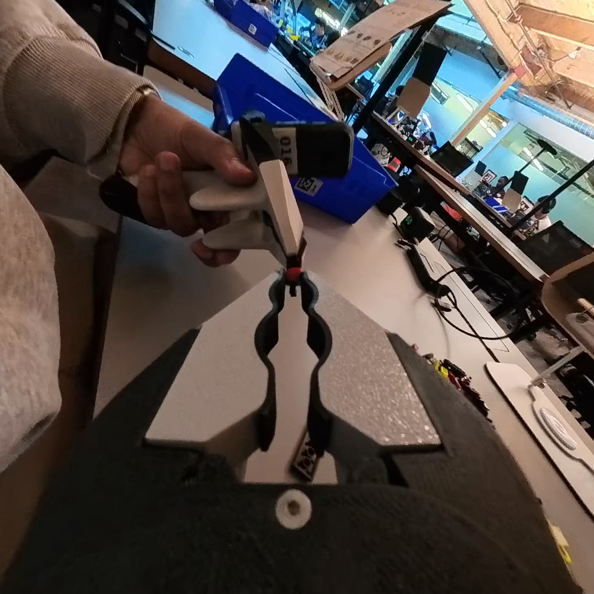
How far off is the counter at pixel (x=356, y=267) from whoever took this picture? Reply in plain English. About 0.464 meters.
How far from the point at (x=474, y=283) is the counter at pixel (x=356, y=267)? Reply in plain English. Somewhere around 2.458 meters.
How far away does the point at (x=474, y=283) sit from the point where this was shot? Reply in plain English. 2.505 meters from the camera.
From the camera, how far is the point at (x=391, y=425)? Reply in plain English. The camera is 0.067 meters from the point at (x=391, y=425).
